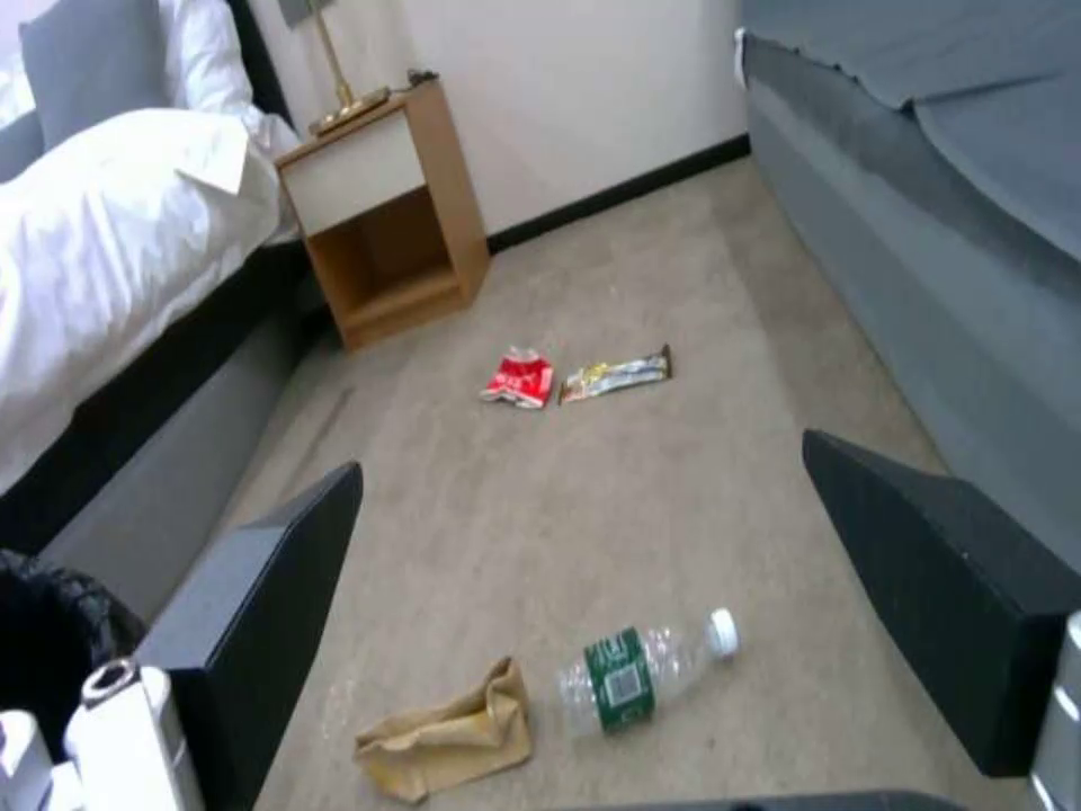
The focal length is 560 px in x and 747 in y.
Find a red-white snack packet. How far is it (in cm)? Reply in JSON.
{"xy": [519, 381], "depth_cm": 110.3}
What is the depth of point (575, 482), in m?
0.84
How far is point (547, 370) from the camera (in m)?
1.06
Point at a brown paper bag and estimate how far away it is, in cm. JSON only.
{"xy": [418, 752], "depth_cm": 55.7}
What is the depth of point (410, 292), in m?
1.62
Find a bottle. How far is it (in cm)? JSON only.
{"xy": [632, 671], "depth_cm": 51.5}
